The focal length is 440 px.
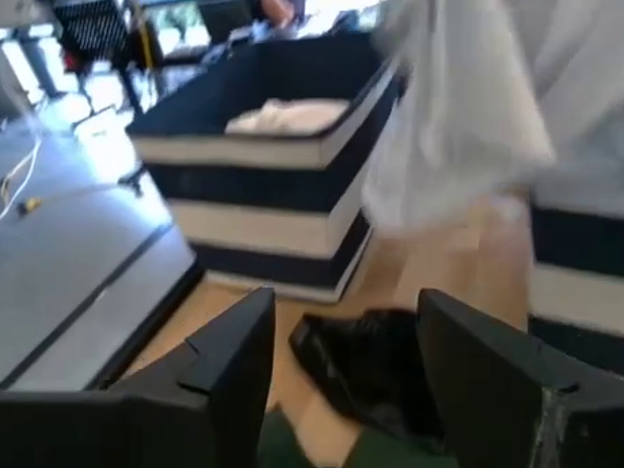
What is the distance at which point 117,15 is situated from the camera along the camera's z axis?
2.333 m

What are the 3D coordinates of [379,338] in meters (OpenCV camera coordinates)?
(0.076, 0.118, 0.499)

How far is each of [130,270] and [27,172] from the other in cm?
220.2

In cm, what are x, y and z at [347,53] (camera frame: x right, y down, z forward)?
(5.9, -29.8, 72.8)

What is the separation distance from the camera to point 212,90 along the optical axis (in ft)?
2.253

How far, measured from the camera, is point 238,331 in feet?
0.264

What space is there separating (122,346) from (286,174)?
33.3 cm

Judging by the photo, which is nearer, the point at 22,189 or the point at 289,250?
the point at 289,250

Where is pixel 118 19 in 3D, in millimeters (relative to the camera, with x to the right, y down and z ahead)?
(-1054, -1167, 2347)

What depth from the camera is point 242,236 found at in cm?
56.4

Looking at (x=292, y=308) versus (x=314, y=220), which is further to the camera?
(x=292, y=308)

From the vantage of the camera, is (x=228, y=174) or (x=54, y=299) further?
(x=54, y=299)

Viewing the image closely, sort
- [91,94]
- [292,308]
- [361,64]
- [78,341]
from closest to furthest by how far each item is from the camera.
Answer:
[292,308]
[361,64]
[78,341]
[91,94]

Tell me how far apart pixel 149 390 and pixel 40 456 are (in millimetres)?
25

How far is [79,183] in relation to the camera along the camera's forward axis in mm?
3499

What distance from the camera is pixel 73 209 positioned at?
3.158 metres

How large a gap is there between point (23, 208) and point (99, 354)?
1.968 meters

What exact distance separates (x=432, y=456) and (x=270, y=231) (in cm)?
29.5

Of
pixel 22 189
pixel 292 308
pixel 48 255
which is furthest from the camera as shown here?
pixel 22 189

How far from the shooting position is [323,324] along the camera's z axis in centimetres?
53.5

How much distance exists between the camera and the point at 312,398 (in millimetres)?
488

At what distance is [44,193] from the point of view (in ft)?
11.335

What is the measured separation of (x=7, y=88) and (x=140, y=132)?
5532 mm
